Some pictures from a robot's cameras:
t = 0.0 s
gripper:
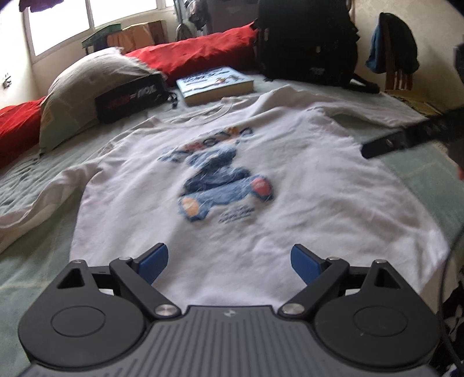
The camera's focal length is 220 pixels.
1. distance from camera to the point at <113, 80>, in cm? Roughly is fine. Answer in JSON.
{"value_cm": 50}
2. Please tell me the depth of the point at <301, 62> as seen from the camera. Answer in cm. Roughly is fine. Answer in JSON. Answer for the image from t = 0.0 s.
{"value_cm": 57}
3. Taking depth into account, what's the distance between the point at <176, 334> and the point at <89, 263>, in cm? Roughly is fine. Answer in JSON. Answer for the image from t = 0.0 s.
{"value_cm": 19}
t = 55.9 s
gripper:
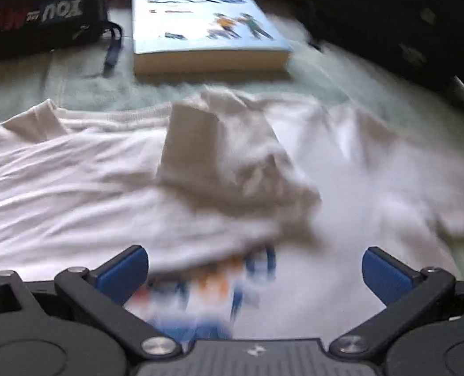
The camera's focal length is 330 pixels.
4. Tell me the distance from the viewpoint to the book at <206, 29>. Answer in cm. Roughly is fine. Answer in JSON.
{"value_cm": 38}
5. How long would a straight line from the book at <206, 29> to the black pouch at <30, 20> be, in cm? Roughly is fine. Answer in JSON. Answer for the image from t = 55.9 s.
{"value_cm": 23}
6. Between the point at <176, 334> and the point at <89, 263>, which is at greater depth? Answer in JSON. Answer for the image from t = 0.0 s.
{"value": "point at <89, 263>"}
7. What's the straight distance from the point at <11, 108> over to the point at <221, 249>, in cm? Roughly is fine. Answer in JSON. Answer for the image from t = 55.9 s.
{"value_cm": 25}
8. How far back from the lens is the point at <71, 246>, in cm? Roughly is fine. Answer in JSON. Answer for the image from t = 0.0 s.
{"value_cm": 19}
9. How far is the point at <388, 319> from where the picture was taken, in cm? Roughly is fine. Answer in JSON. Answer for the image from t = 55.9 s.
{"value_cm": 7}
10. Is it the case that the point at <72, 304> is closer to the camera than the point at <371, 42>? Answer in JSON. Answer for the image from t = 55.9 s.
{"value": true}
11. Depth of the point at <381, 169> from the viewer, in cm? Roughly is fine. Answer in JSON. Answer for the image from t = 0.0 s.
{"value_cm": 24}
